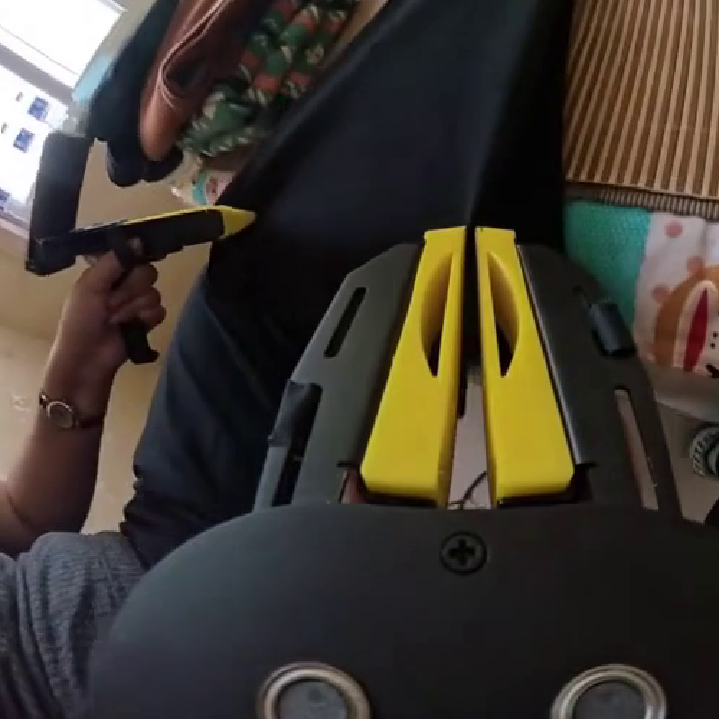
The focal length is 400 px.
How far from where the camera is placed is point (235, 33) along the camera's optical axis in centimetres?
36.1

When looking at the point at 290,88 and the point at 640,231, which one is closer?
the point at 640,231

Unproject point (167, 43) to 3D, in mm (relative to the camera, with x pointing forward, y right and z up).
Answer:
(489, -341, 458)

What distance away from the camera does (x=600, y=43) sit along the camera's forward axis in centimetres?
16.1

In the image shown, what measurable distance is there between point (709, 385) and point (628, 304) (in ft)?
0.20

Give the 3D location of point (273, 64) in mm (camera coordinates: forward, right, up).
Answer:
(383, -118, 323)

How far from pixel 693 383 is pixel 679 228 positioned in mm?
81

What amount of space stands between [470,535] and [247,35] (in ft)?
1.75

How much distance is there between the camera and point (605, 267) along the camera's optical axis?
162 mm

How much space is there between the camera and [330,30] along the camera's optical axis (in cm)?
39.5

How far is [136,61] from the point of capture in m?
0.49

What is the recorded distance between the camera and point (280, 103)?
1.319 ft

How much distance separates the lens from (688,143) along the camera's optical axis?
127mm

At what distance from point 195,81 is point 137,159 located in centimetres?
31.6

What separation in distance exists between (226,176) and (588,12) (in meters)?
0.51

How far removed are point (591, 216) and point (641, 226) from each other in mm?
26

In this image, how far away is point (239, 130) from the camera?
1.360 feet

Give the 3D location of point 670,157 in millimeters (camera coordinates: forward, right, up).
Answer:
(134, 144, 87)

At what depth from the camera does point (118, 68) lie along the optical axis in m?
0.49
